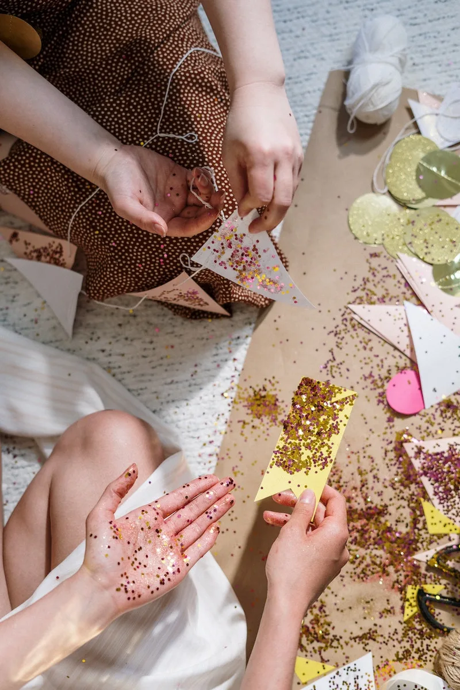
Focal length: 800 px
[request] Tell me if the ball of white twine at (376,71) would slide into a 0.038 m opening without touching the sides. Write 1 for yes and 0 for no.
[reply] 0
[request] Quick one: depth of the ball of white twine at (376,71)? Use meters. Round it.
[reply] 1.00 m
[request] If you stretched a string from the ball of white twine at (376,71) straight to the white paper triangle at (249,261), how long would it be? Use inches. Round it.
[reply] 13 in
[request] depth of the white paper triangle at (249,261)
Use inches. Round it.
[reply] 35 in
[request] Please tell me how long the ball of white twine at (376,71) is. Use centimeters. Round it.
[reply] 15 cm
